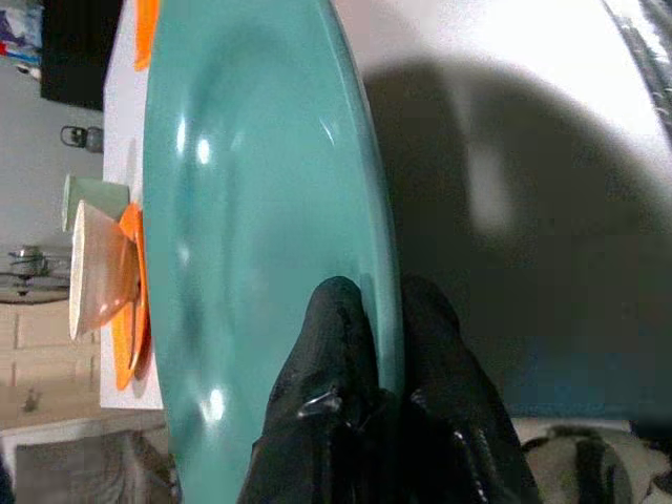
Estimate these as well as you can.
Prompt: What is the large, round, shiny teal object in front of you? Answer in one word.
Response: Plate

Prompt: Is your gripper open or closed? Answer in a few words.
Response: Closed on the rim.

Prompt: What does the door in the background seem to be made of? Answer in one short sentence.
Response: It seems to be made of light-coloured wood.

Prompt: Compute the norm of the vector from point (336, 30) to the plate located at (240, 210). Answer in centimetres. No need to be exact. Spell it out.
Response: twelve centimetres

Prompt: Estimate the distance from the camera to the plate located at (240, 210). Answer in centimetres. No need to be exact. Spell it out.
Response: eighteen centimetres

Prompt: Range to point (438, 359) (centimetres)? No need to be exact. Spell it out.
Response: seven centimetres

